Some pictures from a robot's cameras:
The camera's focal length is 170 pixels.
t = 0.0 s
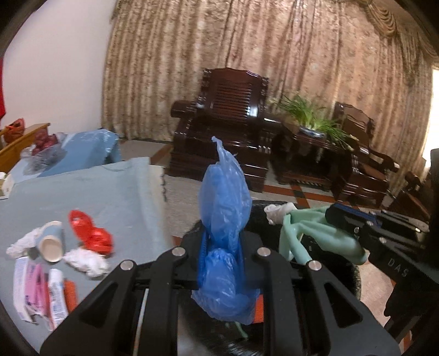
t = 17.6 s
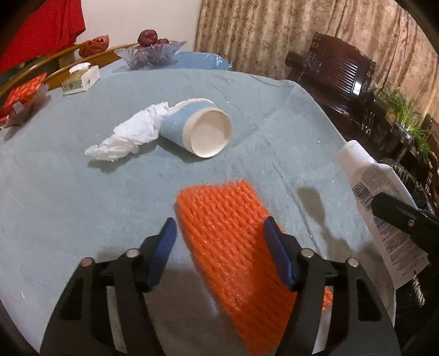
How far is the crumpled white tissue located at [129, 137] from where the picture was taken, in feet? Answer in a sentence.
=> It's about 0.5 feet away.
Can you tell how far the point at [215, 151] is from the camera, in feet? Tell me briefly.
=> Roughly 0.6 feet.
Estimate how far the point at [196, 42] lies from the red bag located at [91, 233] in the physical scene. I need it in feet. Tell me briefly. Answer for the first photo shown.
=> Best guess: 7.0 feet.
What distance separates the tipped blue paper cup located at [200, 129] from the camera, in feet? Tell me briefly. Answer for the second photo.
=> 0.5 feet or so.
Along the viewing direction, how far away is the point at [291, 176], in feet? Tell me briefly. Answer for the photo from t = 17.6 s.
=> Approximately 0.6 feet.
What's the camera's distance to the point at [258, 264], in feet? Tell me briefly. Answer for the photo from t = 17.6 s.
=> Roughly 0.3 feet from the viewpoint.
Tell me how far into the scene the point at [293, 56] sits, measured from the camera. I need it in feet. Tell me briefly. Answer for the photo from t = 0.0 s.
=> 4.6 feet, roughly.
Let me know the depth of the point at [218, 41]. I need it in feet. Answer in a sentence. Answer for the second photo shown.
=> It's about 5.6 feet away.
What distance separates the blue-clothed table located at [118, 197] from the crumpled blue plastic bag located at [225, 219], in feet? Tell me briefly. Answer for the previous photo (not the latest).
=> 1.2 feet
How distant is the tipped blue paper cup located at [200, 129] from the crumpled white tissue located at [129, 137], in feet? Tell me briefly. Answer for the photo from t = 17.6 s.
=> 0.2 feet
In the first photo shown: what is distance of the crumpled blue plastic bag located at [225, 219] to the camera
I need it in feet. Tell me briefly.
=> About 0.3 feet.
